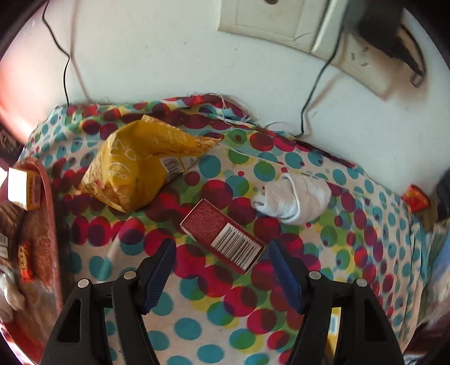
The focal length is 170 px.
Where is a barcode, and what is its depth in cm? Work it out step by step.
Pixel: (223, 236)
Opposite edges: (219, 233), (253, 259)
Size in pixels = √((253 − 219)² + (259 − 233)²) = 43 px
True size ≈ 3.2 cm
Depth = focal length × true size / size in pixels = 170 × 3.2 / 43 = 12.7 cm
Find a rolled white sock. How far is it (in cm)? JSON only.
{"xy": [295, 198], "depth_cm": 13.3}
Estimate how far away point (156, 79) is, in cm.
17.1
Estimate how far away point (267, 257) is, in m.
0.146
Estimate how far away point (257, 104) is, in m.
0.176
